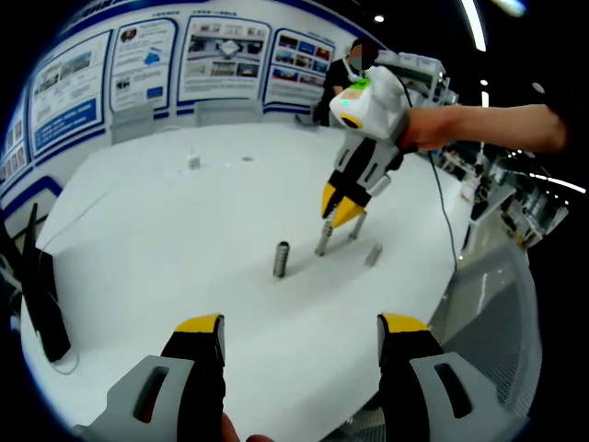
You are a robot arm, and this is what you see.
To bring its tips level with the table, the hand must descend 10.0 cm.
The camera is 21.5 cm above the table.
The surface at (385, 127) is 20.5 cm above the table.
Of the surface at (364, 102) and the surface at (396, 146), the surface at (396, 146) is lower.
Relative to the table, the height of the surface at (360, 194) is 11.9 cm.
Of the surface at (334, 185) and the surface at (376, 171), the surface at (376, 171) is higher.
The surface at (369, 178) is 14.1 cm above the table.
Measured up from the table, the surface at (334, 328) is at 0.0 cm.
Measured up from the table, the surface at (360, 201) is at 11.2 cm.
